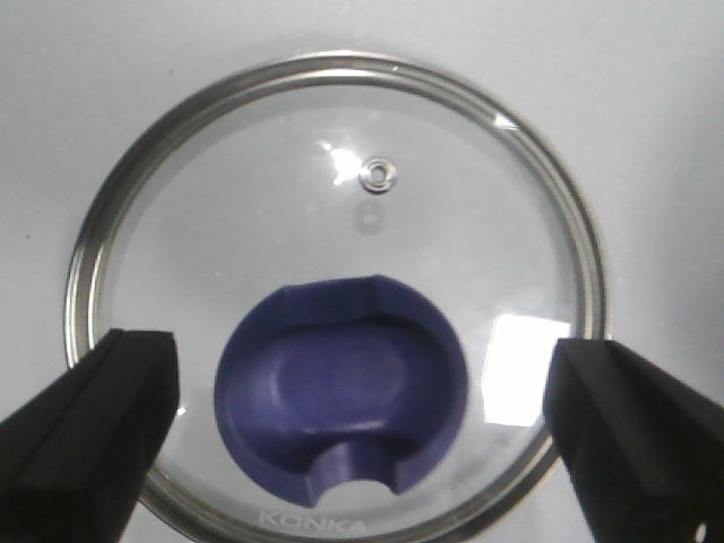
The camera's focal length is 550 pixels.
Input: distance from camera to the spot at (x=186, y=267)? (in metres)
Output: Roughly 0.184 metres.
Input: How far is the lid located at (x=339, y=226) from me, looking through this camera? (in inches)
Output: Roughly 7.3 inches.
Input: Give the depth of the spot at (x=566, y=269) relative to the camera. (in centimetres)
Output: Roughly 19.0 centimetres.
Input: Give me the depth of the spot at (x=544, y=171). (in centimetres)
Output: Roughly 18.2 centimetres.
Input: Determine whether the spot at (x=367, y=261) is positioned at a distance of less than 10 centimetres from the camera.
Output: No.
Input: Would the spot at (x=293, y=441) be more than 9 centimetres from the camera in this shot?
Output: Yes.
